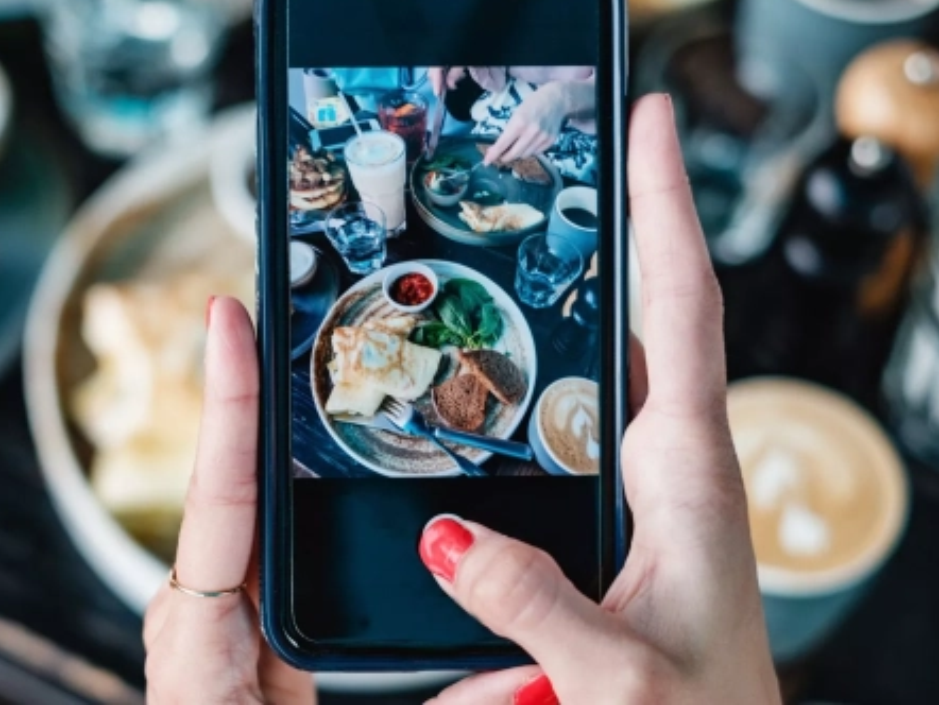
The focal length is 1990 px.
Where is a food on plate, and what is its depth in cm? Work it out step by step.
Location: (149, 387)
Edge pixels: (124, 525), (171, 270)
Apparent size = sqrt((171 - 124)**2 + (525 - 270)**2) = 259 px
Real size ~ 10.7 cm
Distance from the camera = focal length * real size / apparent size = 1990 * 10.7 / 259 = 82.2 cm
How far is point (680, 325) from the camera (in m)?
0.649
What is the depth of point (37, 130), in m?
0.927
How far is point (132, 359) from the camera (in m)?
0.821
